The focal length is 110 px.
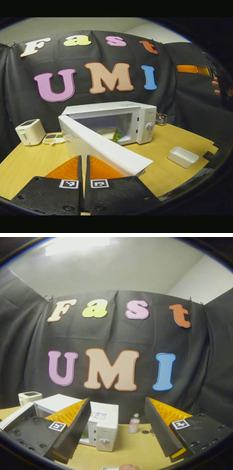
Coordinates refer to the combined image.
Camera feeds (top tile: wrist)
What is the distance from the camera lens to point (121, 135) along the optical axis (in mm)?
553

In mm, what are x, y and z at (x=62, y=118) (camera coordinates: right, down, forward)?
(-172, 9, 296)

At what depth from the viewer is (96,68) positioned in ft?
2.157

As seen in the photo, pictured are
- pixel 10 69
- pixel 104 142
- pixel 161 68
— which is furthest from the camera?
pixel 161 68

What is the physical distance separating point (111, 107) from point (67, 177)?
37.4cm

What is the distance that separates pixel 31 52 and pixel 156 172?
1.107 meters

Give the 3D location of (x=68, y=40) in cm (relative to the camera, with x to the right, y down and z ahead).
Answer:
(-29.3, -67.1, 52.4)

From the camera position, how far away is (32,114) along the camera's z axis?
0.573 meters

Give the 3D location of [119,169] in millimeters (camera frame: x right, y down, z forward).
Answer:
(9, 71, 111)

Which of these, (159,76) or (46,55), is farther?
(159,76)

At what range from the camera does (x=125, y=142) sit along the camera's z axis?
0.510m

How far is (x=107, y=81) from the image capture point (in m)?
0.713

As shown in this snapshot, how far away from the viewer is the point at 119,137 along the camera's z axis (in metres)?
0.537

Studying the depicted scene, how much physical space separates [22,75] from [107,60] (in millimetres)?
660

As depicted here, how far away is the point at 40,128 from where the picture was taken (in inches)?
21.41

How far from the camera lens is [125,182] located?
0.073 meters

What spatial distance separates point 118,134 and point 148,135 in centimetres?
15.9

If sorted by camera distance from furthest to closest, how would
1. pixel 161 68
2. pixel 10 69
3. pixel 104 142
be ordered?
pixel 161 68 > pixel 10 69 > pixel 104 142

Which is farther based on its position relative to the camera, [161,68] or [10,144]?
[161,68]

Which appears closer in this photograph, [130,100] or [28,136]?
[28,136]

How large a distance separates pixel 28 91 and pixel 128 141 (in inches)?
30.08

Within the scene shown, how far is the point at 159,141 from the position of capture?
544 mm

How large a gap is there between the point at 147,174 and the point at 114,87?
65.9cm
